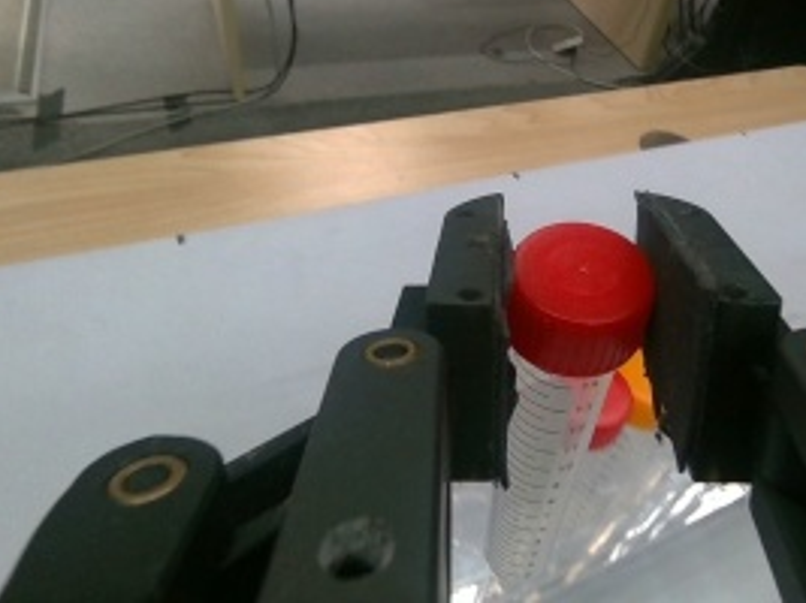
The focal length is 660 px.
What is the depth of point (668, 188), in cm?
44.1
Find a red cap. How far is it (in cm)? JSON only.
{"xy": [581, 296], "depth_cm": 9.7}
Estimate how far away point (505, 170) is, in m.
0.462
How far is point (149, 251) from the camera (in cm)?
33.4
